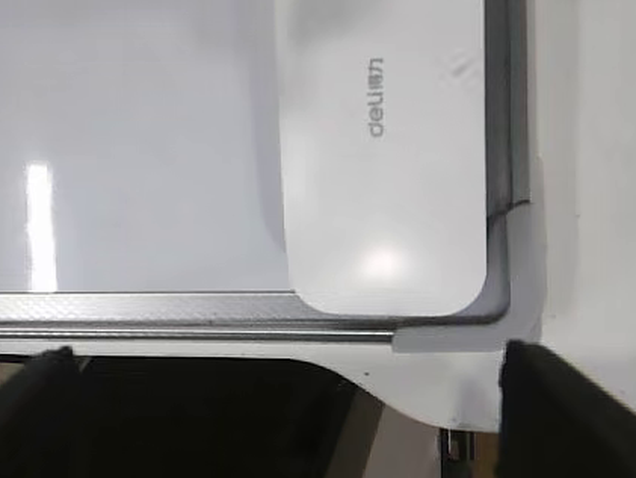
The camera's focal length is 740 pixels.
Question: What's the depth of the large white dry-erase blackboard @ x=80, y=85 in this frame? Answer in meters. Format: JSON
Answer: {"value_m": 0.273}

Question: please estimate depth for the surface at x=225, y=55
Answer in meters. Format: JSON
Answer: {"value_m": 0.261}

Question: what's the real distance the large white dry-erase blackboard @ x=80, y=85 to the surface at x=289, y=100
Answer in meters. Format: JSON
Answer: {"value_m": 0.094}

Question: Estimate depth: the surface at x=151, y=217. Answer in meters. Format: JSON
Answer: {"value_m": 0.273}

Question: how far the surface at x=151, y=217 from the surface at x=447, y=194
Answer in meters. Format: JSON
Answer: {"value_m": 0.114}

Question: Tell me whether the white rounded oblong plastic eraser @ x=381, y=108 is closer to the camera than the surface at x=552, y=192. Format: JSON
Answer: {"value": true}

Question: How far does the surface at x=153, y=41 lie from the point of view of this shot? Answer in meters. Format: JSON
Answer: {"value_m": 0.266}

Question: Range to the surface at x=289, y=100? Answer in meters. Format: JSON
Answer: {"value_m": 0.226}

